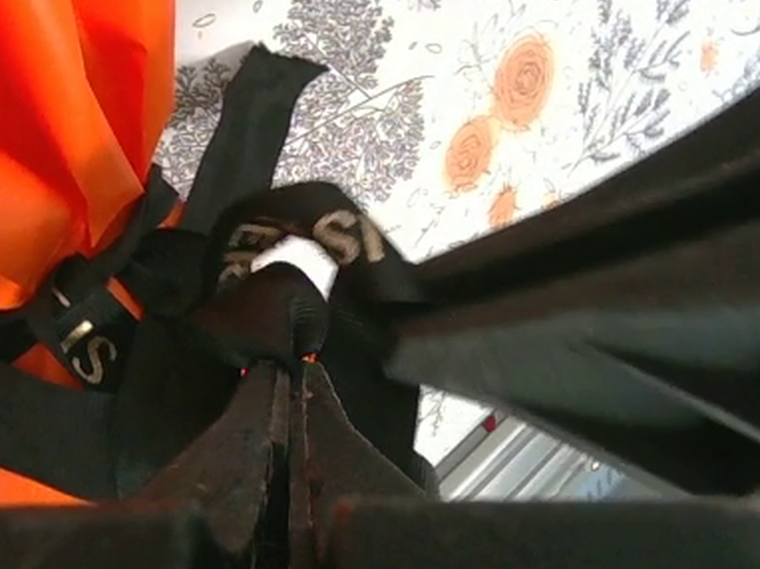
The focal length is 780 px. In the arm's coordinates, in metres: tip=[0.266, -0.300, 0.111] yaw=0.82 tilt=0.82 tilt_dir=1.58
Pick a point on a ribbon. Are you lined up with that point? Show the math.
Ribbon: at (251, 243)
Where the gripper would land if lowered vertically: (76, 245)
Error right in the picture ≈ 0.004 m
Error up in the picture ≈ 0.021 m
Picture right, in the arm's axes = (cos(yaw), sin(yaw)) = (cos(0.82), sin(0.82)) = (0.682, 0.731)
Picture up, in the arm's axes = (-sin(yaw), cos(yaw)) = (-0.731, 0.682)
Move = error right · picture right + error up · picture up = 0.004 · (0.682, 0.731) + 0.021 · (-0.731, 0.682) = (-0.013, 0.017) m
New position = tip + move = (0.266, -0.300) + (-0.013, 0.017) = (0.253, -0.283) m
Distance to move = √((-0.013)² + 0.017²) = 0.021 m
Lined up (within 0.02 m)? 0.021 ≥ 0.02, so no
